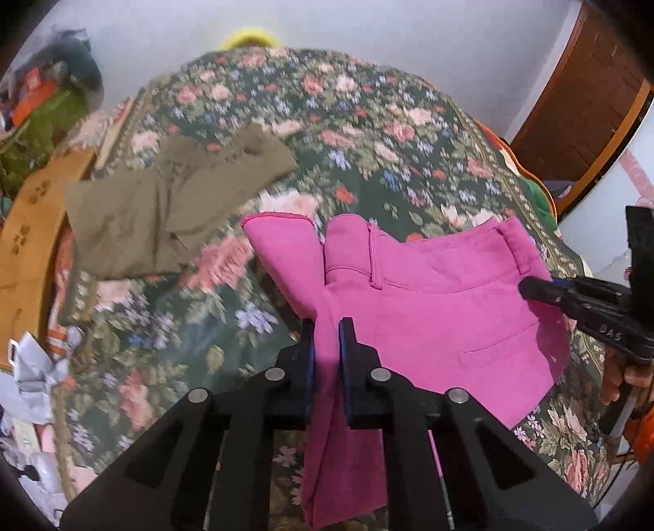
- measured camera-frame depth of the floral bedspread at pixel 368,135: 13.3 inches
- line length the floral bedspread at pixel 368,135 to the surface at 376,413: 14.4 inches
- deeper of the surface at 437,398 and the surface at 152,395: The surface at 152,395
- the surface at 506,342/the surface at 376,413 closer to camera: The surface at 376,413
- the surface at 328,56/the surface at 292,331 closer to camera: The surface at 292,331
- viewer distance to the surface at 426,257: 6.5 inches
